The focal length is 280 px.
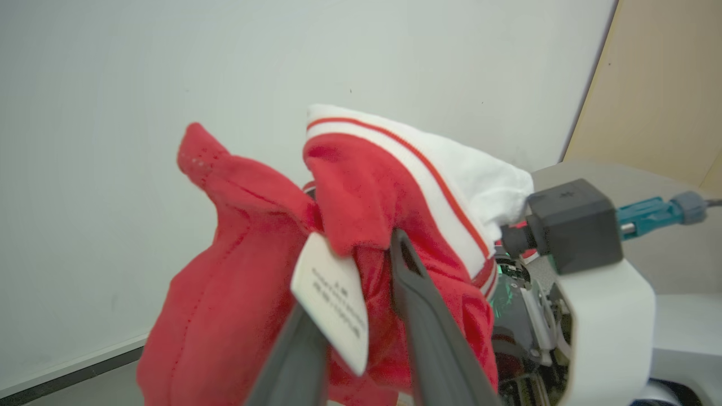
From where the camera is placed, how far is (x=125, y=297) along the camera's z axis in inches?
23.41

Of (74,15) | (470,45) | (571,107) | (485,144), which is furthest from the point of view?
(571,107)

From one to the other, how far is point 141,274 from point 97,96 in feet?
1.216

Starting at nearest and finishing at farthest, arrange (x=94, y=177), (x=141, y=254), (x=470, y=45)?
(x=94, y=177) < (x=141, y=254) < (x=470, y=45)

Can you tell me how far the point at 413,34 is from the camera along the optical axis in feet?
2.308

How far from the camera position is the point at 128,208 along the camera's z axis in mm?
533

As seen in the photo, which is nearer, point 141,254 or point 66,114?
point 66,114

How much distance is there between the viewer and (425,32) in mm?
718

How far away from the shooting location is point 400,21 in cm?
67.1

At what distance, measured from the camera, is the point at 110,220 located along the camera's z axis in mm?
524

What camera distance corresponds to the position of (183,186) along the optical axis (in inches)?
22.55

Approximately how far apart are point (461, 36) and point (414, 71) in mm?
190

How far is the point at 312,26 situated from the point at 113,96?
15.74 inches

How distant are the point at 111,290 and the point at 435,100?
3.143ft

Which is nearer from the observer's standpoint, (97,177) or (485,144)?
(97,177)

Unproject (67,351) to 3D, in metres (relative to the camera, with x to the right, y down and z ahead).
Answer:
(-0.662, 0.306, 0.570)

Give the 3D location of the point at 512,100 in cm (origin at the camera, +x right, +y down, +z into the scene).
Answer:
(56.9, -43.5, 102.4)

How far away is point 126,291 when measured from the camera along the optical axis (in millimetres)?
590

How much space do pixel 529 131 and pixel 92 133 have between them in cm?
141.3

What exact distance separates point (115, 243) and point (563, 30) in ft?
5.136

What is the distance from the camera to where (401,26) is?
678 millimetres

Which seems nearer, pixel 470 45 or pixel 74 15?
pixel 74 15

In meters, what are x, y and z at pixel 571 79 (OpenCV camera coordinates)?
(0.928, -0.602, 1.176)
